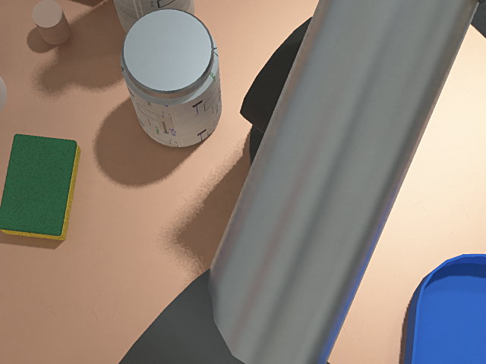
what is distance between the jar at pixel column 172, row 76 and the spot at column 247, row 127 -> roughly 15.6 cm
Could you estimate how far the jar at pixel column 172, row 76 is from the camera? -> roughly 72.2 cm
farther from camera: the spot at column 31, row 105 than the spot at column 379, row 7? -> yes
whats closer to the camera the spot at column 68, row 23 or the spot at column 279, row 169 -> the spot at column 279, row 169
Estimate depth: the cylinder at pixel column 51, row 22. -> roughly 84.7 cm
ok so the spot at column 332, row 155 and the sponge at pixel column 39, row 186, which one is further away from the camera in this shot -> the sponge at pixel column 39, row 186
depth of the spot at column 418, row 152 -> roughly 85.5 cm
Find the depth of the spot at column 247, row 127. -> roughly 86.2 cm
